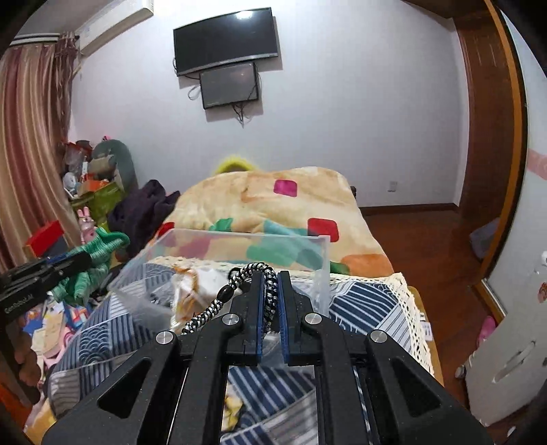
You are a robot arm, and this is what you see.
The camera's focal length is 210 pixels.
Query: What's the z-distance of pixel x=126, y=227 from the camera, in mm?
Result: around 722 millimeters
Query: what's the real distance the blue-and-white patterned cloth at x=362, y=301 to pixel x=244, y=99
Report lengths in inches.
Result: around 54.8 inches
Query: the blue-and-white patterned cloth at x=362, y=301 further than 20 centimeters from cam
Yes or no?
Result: yes
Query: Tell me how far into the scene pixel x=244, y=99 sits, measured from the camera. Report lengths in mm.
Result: around 1220 millimeters
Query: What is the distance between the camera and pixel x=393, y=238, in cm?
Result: around 136.0 centimeters
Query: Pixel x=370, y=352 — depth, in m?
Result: around 0.060 meters
